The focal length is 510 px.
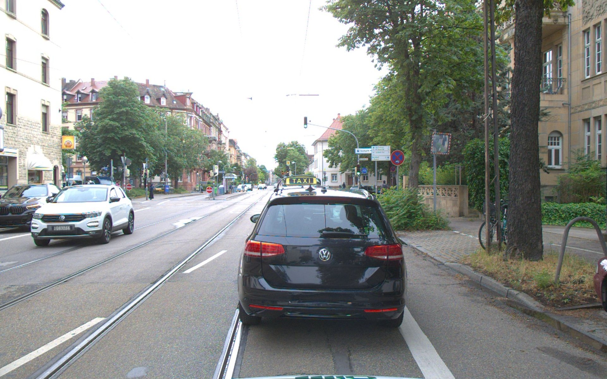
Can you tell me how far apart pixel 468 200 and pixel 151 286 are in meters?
18.6

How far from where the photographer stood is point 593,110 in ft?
77.1

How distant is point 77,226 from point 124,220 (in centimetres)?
202

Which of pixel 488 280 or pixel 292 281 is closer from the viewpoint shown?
pixel 292 281

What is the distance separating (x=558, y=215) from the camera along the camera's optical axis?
1937 centimetres

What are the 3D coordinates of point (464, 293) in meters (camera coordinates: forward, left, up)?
(7.69, -2.35, -1.54)

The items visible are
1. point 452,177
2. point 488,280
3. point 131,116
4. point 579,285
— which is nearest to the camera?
point 579,285

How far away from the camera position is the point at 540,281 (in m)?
7.75

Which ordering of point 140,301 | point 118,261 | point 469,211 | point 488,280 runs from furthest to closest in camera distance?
point 469,211
point 118,261
point 488,280
point 140,301

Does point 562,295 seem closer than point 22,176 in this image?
Yes

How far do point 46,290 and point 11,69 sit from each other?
3235 centimetres

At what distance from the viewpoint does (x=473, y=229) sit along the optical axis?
55.2ft

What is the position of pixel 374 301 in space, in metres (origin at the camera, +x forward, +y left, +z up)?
(4.59, -0.59, -0.99)

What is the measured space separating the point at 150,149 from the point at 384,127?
94.4ft

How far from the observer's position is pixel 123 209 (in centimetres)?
1496

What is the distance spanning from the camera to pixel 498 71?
34.0ft

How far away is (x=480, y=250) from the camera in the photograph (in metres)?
11.4

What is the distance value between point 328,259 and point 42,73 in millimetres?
39986

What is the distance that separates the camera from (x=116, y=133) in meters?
58.5

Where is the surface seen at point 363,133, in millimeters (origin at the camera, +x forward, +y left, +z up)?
(56604, -6133, 5587)

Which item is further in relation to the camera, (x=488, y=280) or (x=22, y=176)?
(x=22, y=176)

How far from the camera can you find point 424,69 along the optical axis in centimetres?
1642

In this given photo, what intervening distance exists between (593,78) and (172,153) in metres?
56.4
